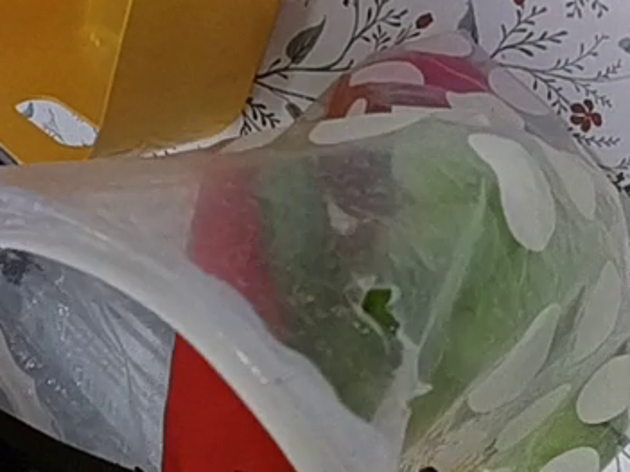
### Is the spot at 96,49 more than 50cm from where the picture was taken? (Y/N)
N

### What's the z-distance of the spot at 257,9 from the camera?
30cm

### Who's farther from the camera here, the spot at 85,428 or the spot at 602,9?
the spot at 602,9

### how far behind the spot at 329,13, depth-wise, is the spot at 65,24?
9cm

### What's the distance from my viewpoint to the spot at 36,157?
30cm

